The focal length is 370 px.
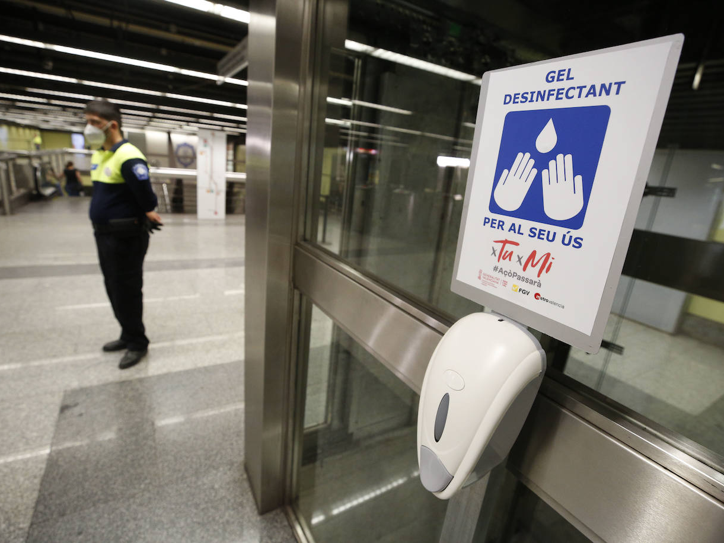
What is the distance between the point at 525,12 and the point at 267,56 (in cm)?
76

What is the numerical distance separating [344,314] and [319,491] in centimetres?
100

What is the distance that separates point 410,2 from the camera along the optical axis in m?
1.46

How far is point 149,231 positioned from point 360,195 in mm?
1558

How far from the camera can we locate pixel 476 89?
1.36 m

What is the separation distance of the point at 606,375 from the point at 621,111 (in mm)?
1735

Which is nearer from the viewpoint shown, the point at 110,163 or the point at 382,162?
the point at 382,162

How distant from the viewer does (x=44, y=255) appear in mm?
4674

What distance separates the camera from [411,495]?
1.20 m

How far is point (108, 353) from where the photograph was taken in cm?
271

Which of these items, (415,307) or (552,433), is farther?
(415,307)

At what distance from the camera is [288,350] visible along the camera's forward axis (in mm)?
1469

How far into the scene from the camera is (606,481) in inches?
18.4

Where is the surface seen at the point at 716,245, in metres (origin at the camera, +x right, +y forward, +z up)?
(1.39, 1.48, 0.10)

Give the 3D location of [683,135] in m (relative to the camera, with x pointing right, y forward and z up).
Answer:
(1.22, 1.44, 0.52)

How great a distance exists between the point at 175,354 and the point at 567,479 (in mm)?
2859

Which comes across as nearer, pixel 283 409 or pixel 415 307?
pixel 415 307

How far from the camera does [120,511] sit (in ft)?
5.15

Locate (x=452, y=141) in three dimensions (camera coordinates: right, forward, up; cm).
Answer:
(35, 144, 50)

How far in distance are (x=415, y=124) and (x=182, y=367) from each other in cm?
226

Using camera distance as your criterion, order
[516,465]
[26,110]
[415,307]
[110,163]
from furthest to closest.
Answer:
[26,110] → [110,163] → [415,307] → [516,465]

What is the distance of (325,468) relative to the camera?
161 centimetres

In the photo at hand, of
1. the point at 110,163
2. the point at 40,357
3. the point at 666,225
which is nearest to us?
the point at 666,225
